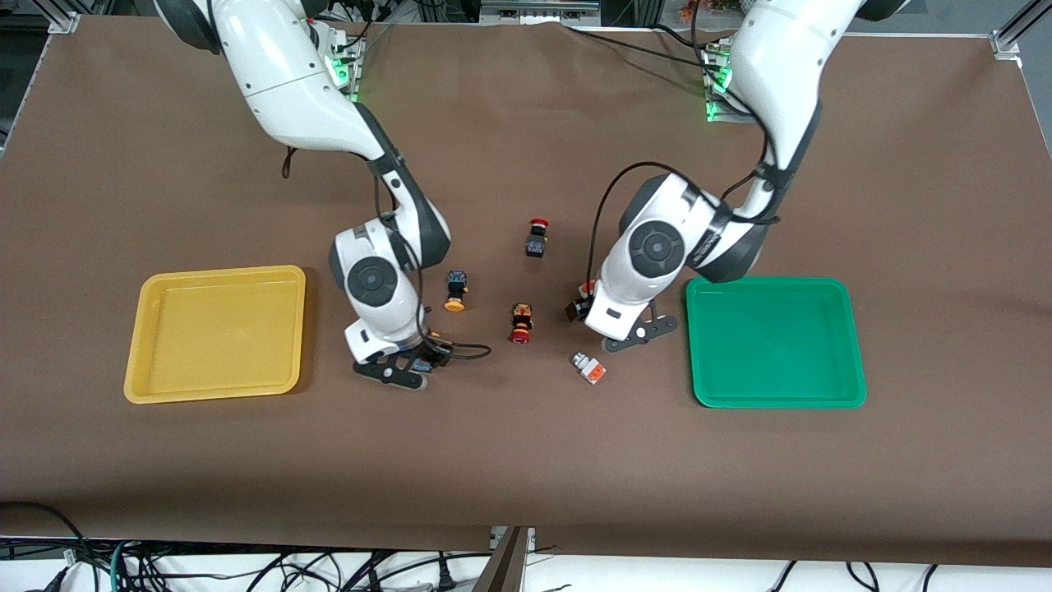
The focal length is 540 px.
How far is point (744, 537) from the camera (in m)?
0.963
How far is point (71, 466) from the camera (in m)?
1.000
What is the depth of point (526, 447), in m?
1.012
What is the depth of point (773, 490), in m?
0.985
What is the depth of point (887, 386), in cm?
104.9
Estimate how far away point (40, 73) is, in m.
1.291
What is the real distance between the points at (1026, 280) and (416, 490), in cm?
132.0
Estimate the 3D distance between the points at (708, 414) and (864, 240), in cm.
52.3
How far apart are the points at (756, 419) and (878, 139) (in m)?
0.731
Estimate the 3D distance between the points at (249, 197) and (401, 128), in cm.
36.8
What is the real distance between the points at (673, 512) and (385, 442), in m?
0.548
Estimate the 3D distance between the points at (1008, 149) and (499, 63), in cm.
119.0
